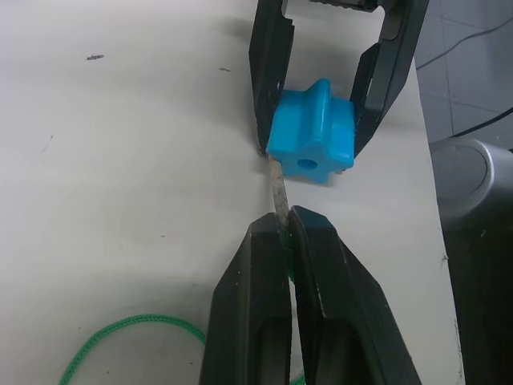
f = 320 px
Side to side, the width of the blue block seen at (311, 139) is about 3.2 cm.
